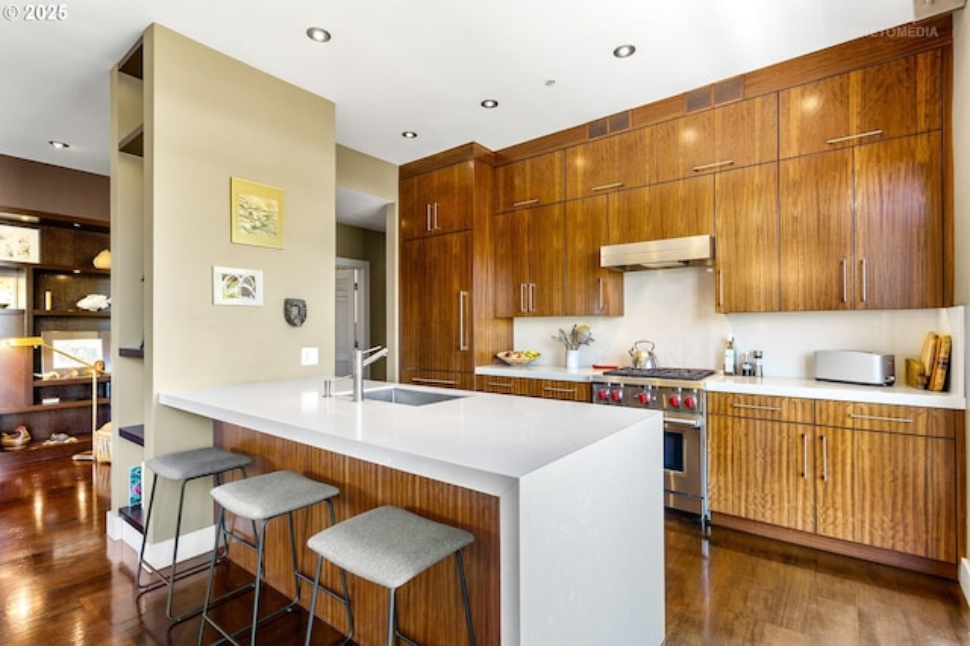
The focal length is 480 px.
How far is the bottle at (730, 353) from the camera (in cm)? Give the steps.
Edge pixels: (729, 336), (729, 375)
Real span: about 26.1 cm
Span in the image = 375 - 336 = 39 px
Distance = focal length * real span / span in the image = 480 * 26.1 / 39 = 321.2 cm
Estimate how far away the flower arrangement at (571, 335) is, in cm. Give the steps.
Edge pixels: (555, 339), (590, 326)
Real span: about 30.9 cm
Span in the image = sqrt((590 - 555)^2 + (339 - 326)^2) = 37 px
Distance = focal length * real span / span in the image = 480 * 30.9 / 37 = 400.9 cm
